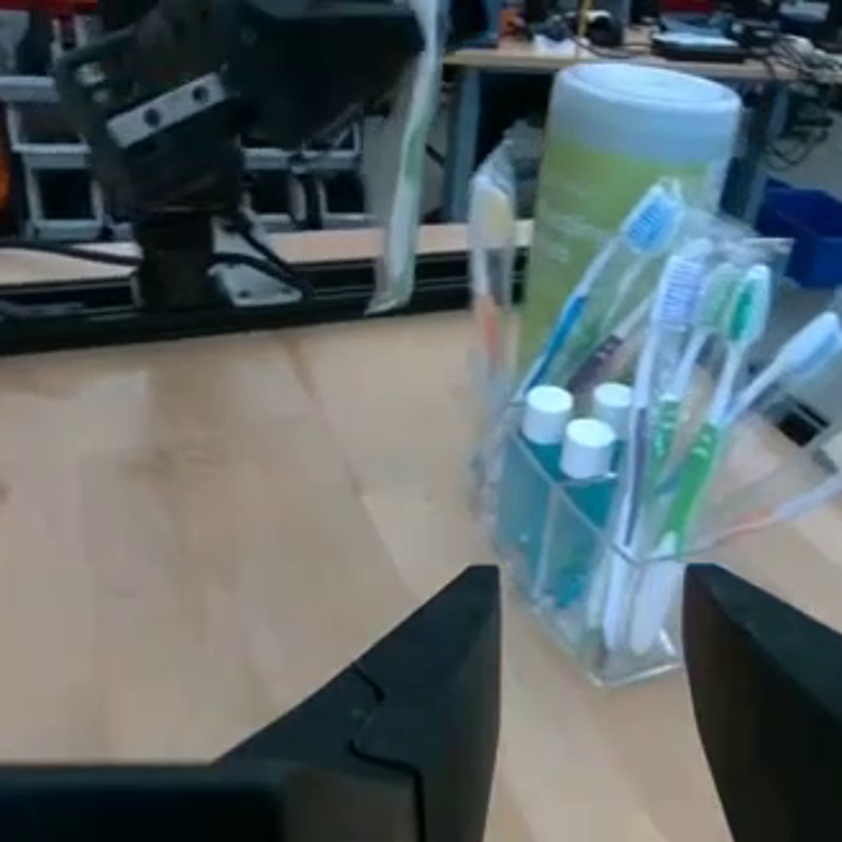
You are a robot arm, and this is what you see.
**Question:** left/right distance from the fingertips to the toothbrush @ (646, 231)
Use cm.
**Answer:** right 5 centimetres

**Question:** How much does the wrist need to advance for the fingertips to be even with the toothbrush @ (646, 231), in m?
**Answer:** approx. 0.31 metres

